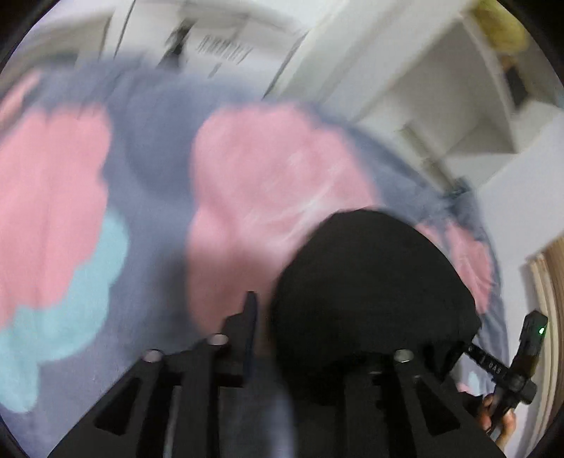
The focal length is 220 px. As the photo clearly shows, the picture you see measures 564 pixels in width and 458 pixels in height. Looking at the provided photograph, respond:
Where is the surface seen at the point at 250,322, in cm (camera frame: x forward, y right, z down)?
(9.4, -1.2, 3.7)

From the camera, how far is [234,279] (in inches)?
5.90

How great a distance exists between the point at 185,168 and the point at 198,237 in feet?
0.195

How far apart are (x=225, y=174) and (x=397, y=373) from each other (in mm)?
175

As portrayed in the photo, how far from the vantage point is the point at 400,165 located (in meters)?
0.355

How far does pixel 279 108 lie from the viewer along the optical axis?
22.0 centimetres

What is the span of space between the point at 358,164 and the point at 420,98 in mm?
506

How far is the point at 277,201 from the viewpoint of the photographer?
0.190 metres

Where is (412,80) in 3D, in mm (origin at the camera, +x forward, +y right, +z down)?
(404, 382, -452)

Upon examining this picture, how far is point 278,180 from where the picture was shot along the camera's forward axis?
196 millimetres

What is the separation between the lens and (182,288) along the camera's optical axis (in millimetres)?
131

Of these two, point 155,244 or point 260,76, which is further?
point 260,76

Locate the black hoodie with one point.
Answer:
(366,288)

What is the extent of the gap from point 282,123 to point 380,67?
0.238 m

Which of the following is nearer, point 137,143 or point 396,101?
point 137,143

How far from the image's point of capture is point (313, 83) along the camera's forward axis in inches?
12.16

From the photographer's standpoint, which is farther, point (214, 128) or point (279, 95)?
point (279, 95)

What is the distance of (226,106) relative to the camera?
18.4 cm
